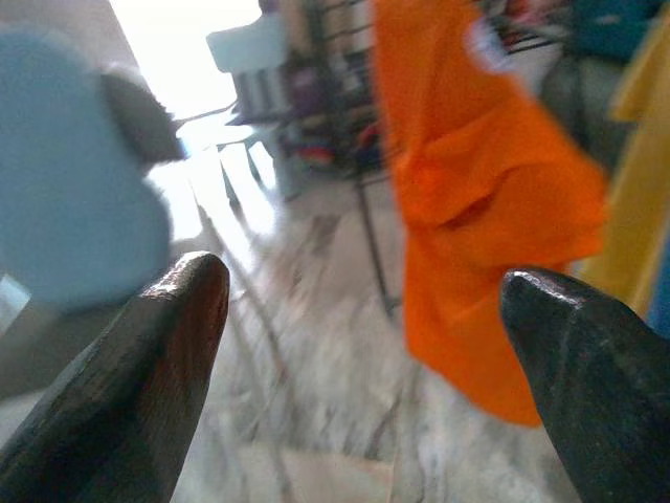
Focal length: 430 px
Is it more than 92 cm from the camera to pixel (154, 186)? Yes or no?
No.
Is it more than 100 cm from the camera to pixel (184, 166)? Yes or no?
No.
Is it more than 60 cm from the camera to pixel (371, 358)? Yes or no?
Yes.
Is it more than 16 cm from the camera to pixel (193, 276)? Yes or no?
No.
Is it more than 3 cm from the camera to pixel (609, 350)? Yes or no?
Yes.
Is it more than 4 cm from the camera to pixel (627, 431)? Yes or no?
Yes.
